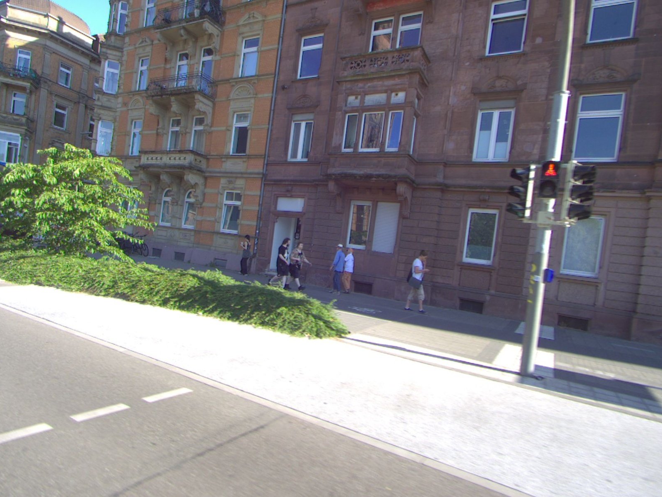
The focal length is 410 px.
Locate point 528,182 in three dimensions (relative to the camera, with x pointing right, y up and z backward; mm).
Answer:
(3128, 1011, -6694)

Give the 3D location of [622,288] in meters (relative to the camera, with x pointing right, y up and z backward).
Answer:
(8.64, -1.15, -12.56)

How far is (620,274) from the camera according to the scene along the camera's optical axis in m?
12.6

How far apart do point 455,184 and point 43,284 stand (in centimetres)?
1287

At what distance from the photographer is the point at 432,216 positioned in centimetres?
1504

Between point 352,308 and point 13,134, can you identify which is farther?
point 13,134

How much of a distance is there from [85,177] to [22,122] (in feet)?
90.9

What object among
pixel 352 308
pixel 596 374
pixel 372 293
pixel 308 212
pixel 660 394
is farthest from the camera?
pixel 308 212

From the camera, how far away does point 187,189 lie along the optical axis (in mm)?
21388

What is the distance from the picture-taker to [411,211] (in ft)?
50.4

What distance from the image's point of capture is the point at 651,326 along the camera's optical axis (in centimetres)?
1194

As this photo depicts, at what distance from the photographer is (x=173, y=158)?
66.9 ft

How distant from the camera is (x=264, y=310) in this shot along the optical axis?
25.8 ft

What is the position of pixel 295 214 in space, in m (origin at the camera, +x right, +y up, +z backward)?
(-1.58, 1.44, -17.98)

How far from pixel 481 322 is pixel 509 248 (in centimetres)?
297

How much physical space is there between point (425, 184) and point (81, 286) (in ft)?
37.1

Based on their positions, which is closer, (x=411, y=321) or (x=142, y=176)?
(x=411, y=321)

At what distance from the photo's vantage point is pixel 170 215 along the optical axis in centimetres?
2164

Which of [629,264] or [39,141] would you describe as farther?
[39,141]

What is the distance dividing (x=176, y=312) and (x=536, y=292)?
258 inches

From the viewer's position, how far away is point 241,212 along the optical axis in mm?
19296

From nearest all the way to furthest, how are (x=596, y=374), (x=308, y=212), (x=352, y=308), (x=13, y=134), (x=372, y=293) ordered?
(x=596, y=374) → (x=352, y=308) → (x=372, y=293) → (x=308, y=212) → (x=13, y=134)

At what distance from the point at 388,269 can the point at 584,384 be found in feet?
31.0
